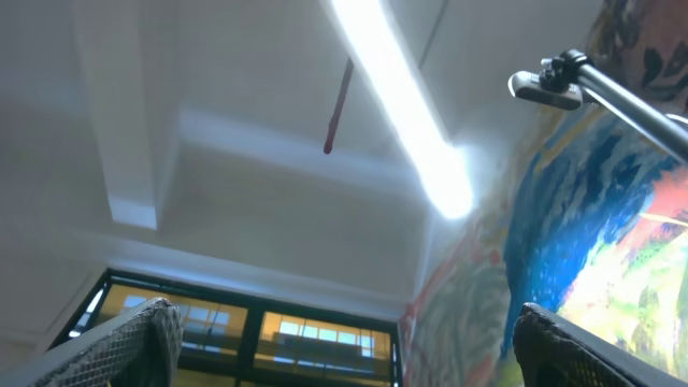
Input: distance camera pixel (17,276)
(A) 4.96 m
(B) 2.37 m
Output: B
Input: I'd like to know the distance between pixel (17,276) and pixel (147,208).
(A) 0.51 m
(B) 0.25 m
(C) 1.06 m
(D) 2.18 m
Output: C
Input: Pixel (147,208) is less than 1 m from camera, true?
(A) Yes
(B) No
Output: B
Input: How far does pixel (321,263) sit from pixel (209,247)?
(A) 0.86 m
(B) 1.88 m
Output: A
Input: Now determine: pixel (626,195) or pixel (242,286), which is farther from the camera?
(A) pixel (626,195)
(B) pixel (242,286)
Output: B
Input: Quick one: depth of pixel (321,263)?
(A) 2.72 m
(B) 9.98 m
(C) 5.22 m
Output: A
